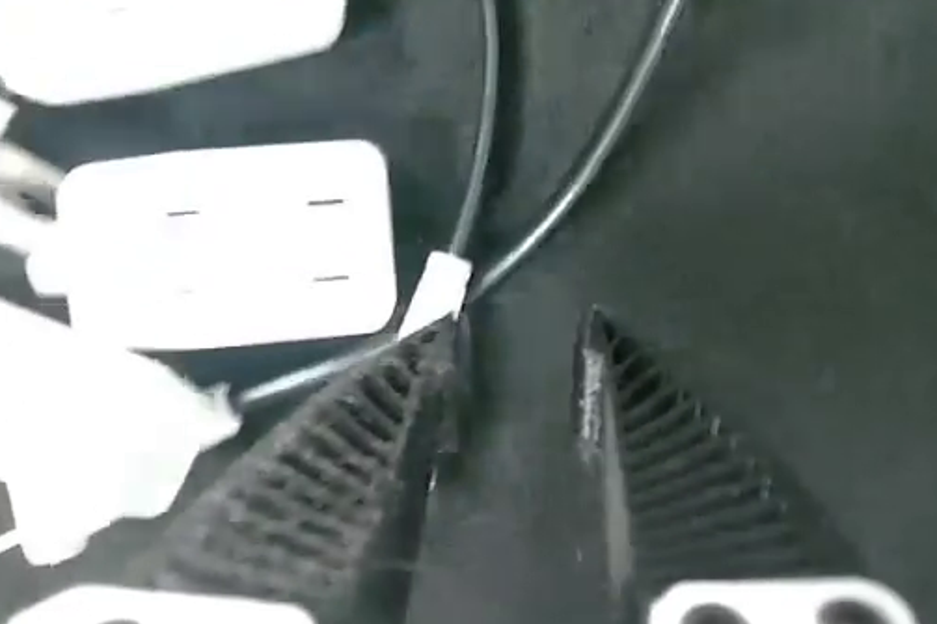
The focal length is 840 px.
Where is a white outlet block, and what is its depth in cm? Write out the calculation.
Position in the image: (233, 244)
Opposite edges: (28, 263), (392, 235)
Span in the image = sqrt((392 - 28)^2 + (263 - 235)^2) = 365 px
Actual span ≈ 5.9 cm
Depth = focal length * actual span / span in the image = 840 * 5.9 / 365 = 13.6 cm
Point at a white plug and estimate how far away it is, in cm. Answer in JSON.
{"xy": [92, 431], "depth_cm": 13.4}
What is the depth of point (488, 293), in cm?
15.2
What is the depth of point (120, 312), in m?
0.137
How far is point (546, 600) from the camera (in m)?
0.160
